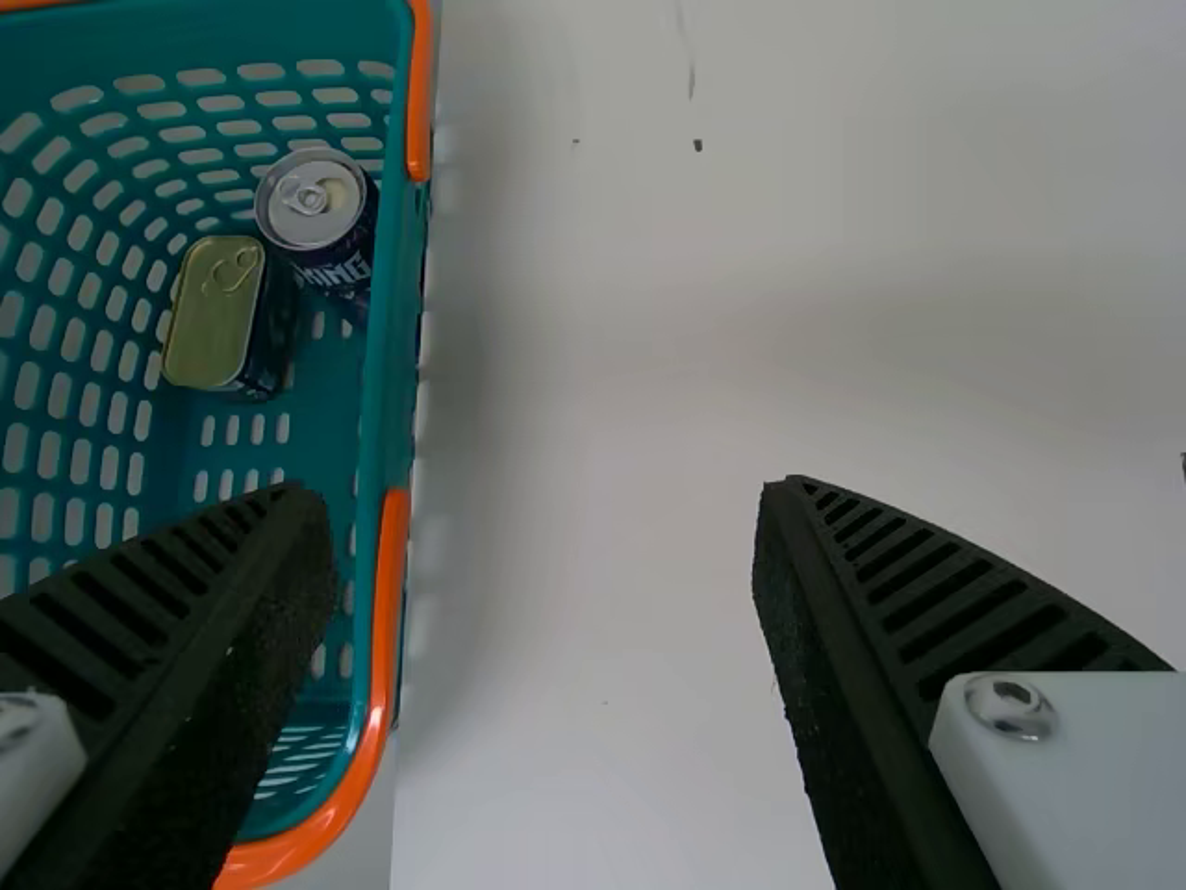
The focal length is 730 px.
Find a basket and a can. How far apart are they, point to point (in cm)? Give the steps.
Basket: pixel (145, 119), depth ~ 40.5 cm
Can: pixel (315, 199), depth ~ 33.5 cm
Offset in the image plane ~ 14.2 cm
Depth offset = 40.5 - 33.5 = 7.0 cm
Straight-line distance = sqrt(offset in the image plane**2 + depth offset**2) = sqrt(14.2**2 + 7.0**2) = 15.8 cm
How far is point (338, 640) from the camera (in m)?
0.393
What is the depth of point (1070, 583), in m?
0.278
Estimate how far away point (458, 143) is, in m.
0.351
